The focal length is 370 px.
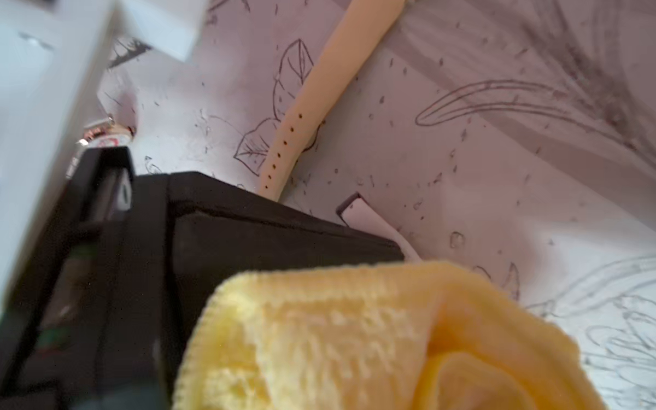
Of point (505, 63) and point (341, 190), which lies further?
point (341, 190)

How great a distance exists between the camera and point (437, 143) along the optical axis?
127 mm

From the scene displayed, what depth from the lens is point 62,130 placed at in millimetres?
67

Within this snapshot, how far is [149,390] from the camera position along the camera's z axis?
63mm

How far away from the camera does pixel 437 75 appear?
120mm

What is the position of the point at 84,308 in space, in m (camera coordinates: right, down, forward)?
(-0.046, 0.018, 0.072)

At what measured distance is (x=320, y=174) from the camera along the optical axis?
0.524ft

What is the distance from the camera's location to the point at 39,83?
6.4 centimetres

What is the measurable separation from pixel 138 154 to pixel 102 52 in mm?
186

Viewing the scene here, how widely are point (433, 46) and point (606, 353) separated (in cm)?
10.9

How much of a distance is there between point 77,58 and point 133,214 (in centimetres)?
4.3

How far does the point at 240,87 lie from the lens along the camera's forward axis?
0.563 ft

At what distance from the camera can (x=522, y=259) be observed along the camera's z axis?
4.77 inches

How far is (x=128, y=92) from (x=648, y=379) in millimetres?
268

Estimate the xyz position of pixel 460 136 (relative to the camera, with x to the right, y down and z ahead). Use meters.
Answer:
(0.045, -0.022, 0.122)

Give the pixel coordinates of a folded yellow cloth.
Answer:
[373,389]

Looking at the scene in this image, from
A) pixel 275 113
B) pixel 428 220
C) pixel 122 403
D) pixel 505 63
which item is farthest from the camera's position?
pixel 275 113
